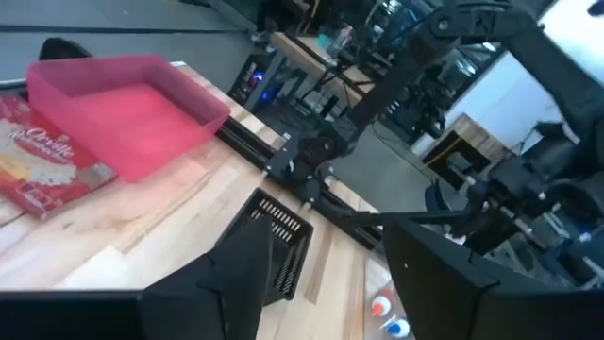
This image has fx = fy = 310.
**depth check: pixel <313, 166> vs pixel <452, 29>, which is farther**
I think pixel <313, 166>.

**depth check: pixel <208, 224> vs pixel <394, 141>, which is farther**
I think pixel <394, 141>.

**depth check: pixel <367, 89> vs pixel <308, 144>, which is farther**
I think pixel <367, 89>.

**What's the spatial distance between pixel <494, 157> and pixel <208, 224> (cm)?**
It's about 485.1 cm.

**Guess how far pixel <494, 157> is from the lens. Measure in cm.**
Close to 434.2 cm.

